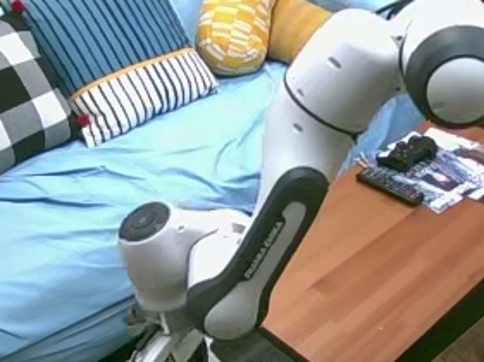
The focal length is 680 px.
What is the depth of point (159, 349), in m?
0.921
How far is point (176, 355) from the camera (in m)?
0.962
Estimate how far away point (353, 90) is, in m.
0.740
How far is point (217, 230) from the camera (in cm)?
87.1
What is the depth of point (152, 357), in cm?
91.1
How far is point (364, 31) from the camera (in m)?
0.721
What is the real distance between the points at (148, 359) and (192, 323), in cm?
7.3
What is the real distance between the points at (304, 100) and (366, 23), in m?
0.106
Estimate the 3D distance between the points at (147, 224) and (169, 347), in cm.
19.8
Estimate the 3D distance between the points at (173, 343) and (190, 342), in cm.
4.4
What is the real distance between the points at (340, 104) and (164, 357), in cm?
44.4
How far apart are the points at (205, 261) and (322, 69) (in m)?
0.279
